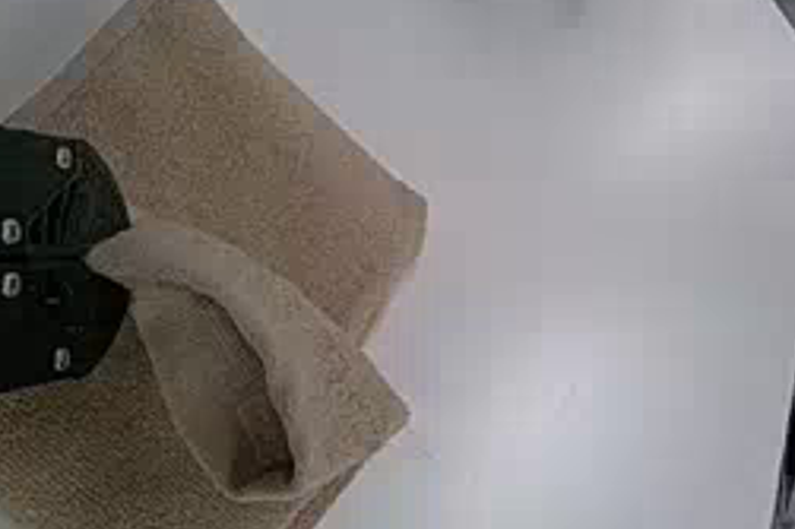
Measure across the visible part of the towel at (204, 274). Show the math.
True size ≈ 20.8 cm
Endpoints: (4, 508), (334, 123)
Apparent size = √((334 - 4)² + (508 - 123)²) = 507 px
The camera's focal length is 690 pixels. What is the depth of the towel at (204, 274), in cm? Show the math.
Distance = focal length × true size / apparent size = 690 × 20.8 / 507 = 28.3 cm
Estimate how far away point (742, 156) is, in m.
0.622
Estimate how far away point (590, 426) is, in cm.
41.7
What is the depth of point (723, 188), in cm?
58.7
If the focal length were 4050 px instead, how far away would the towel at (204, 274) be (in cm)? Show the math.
Distance = focal length × true size / apparent size = 4050 × 20.8 / 507 = 166.2 cm
